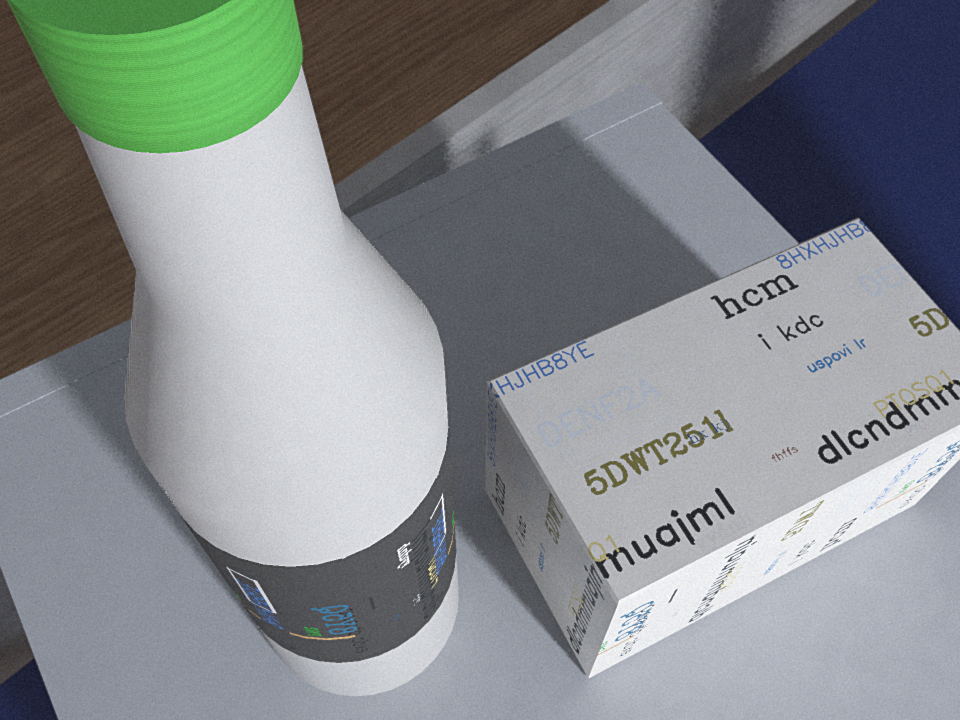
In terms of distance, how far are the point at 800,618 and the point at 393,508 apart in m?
0.170

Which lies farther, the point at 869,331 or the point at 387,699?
the point at 387,699

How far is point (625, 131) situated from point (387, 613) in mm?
245

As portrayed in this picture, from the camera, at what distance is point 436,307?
1.177ft

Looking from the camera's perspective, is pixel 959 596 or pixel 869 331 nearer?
pixel 869 331

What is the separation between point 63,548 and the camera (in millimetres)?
312

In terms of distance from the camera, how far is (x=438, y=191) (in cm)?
38.6

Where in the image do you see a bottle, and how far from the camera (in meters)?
(265, 333), 0.145 meters

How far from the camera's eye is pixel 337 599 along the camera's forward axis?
21.0 centimetres

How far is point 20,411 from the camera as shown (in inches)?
13.27

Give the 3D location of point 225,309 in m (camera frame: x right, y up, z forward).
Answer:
(-0.036, 0.007, 0.139)

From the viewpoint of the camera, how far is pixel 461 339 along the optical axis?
0.352 metres

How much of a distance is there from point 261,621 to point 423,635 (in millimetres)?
47

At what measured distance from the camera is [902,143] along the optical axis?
0.928 m

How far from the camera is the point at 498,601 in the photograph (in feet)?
0.994

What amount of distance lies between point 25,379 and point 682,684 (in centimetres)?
24.2

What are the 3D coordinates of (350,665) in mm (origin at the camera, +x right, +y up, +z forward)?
(-34, -80, 258)
